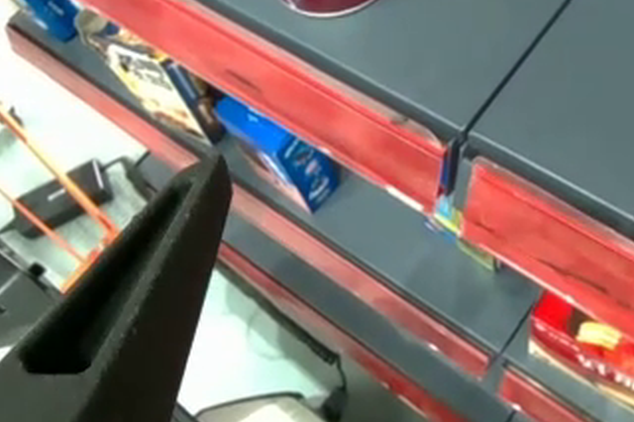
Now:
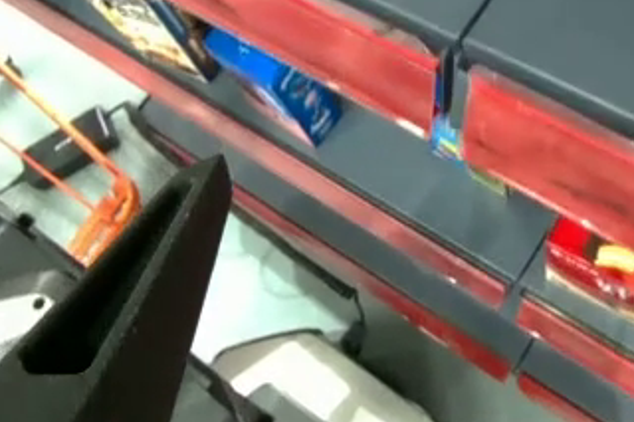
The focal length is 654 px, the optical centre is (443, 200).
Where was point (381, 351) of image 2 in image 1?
[360, 419]
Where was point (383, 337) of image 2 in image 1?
[362, 405]
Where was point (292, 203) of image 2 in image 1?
[282, 265]
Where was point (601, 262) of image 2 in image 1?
[582, 338]
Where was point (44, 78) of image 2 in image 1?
[44, 129]
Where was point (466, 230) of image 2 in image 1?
[453, 301]
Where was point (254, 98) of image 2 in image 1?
[257, 163]
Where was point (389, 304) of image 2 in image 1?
[370, 371]
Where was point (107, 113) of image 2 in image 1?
[104, 167]
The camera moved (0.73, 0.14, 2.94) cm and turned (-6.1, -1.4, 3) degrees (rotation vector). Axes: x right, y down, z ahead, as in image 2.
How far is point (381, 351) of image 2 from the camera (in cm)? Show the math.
Match in image 1: (360, 419)
Lens distortion: small
Without the rotation = (360, 419) rotated by (6.1, 1.4, -3) degrees = (388, 347)
Shift in x = 388 − 381 = 7 px, too small to triangulate
Depth by eye ≈ 103.5 cm
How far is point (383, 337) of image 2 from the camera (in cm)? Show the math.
Match in image 1: (362, 405)
Lens distortion: small
Without the rotation = (362, 405) rotated by (6.1, 1.4, -3) degrees = (389, 334)
Shift in x = 389 − 383 = 6 px, too small to triangulate
Depth by eye ≈ 104.1 cm
